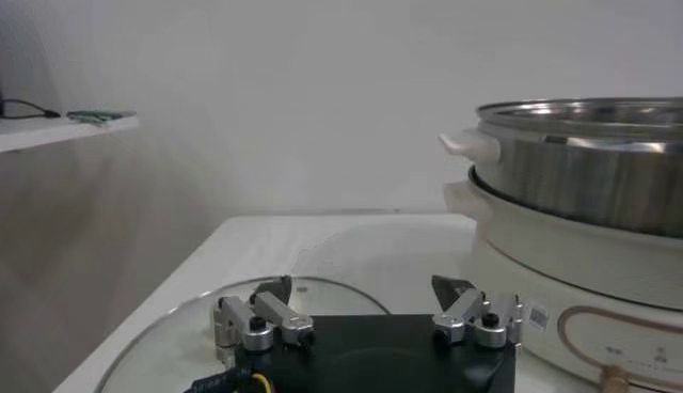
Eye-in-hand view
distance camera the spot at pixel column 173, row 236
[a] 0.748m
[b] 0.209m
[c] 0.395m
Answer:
a
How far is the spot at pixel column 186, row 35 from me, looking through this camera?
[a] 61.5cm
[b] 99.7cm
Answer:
a
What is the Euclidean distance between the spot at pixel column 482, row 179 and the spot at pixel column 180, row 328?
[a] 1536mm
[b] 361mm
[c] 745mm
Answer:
b
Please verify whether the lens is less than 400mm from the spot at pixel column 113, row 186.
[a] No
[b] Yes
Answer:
a
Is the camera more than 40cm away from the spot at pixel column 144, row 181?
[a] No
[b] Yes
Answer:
b
